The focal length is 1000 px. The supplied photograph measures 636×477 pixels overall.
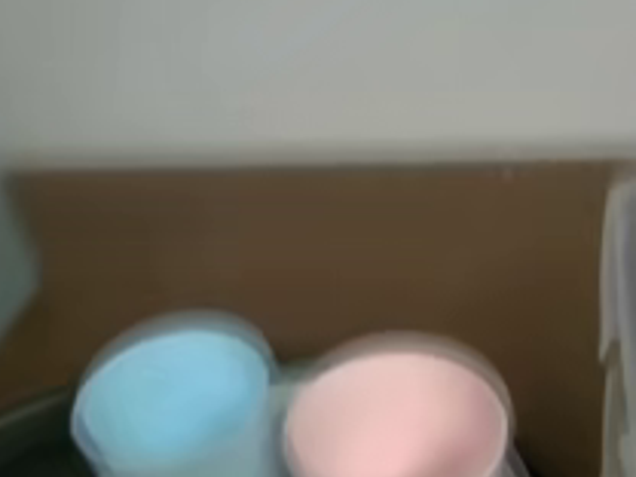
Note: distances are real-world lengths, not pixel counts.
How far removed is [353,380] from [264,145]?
372 millimetres

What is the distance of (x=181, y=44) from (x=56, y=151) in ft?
0.495

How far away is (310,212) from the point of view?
0.644 metres

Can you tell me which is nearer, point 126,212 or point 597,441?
point 597,441

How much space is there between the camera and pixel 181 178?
0.708m

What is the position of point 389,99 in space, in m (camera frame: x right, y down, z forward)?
(0.046, -0.093, 0.675)

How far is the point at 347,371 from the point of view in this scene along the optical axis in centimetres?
36.8

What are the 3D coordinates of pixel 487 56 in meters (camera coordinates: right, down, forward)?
(0.105, -0.115, 0.641)

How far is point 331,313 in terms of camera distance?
54.7 centimetres

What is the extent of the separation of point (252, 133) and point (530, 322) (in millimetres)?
277

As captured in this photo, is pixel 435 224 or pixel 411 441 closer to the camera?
pixel 411 441

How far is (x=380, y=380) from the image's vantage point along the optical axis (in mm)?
370

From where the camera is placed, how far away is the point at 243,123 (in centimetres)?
71.2

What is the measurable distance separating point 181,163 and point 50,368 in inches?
9.01

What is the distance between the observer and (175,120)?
0.725m

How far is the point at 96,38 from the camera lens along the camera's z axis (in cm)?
70.0

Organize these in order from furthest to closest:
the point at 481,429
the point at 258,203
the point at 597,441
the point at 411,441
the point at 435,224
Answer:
the point at 258,203
the point at 435,224
the point at 597,441
the point at 411,441
the point at 481,429

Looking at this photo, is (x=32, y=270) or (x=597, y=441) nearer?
(x=597, y=441)

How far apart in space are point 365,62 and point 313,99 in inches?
1.87

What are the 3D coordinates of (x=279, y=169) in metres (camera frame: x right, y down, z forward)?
(-0.028, -0.048, 0.697)

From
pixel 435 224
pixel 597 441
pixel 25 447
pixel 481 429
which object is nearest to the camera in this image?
pixel 481 429

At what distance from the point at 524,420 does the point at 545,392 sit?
0.071 ft

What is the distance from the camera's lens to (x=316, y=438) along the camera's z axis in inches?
14.18
